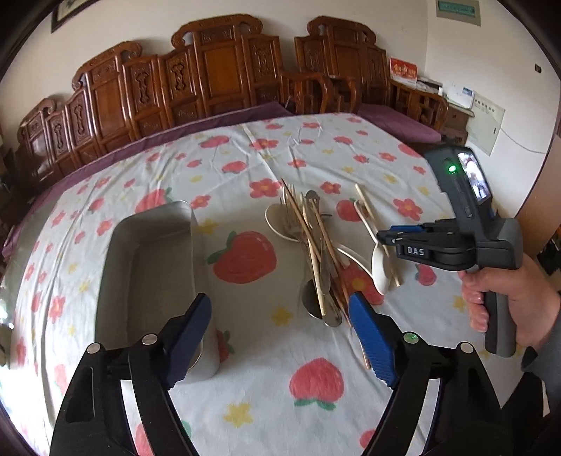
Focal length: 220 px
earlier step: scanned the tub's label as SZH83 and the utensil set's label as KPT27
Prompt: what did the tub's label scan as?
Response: SZH83

Prompt: ok so the point at [421, 108] and the point at [294, 185], which one is further away from the camera in this shot
Response: The point at [421, 108].

Prompt: the point at [328, 350] vs the flowered tablecloth @ [245, 168], which is further away
Response: The flowered tablecloth @ [245, 168] is farther.

Prompt: Work out which of the point at [193, 105] and the point at [309, 214] is closer to the camera.
Response: The point at [309, 214] is in front.

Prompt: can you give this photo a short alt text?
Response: a grey tub and a pile of utensils sit on a strawberry-print tablecloth, with carved wooden seats behind.

Prompt: The grey metal tin @ [151, 267] — depth?
Response: Looks like 24.9 cm.

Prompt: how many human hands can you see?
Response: just one

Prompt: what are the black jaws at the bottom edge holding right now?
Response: nothing

